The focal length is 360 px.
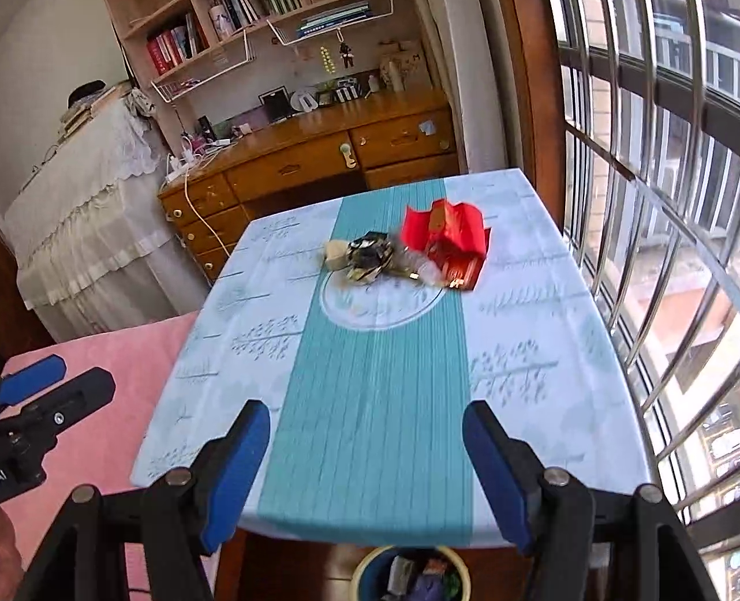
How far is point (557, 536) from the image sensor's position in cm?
5.3

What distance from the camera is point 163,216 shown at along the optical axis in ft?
4.387

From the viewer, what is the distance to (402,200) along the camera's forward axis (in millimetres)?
699

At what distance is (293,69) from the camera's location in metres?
1.305

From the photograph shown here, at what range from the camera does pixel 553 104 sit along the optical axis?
69.4 cm

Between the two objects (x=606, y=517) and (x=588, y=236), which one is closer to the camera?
(x=606, y=517)

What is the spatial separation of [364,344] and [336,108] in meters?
1.194

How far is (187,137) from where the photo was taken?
134.2cm

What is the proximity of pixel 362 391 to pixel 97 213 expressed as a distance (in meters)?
1.536

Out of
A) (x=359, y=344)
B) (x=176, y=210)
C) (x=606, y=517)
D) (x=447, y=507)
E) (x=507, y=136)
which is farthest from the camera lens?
(x=176, y=210)

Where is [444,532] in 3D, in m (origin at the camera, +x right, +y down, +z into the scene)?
(0.071, 0.216, 0.274)

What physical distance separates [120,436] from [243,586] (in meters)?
0.600

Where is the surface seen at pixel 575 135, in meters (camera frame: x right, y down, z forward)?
(0.482, -0.393, 0.665)

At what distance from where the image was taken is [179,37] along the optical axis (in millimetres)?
1057

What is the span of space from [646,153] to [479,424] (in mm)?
614

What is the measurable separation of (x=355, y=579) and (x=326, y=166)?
1.191m

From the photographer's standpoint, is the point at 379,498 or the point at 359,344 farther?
the point at 359,344

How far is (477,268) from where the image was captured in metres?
0.480

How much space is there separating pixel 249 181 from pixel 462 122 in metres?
0.762

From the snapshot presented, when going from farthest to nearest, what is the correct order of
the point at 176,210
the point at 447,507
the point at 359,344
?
the point at 176,210
the point at 359,344
the point at 447,507

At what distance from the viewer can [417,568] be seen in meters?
0.662

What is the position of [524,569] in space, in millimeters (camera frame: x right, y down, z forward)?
(396, 678, 639)

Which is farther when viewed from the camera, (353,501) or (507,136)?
(507,136)
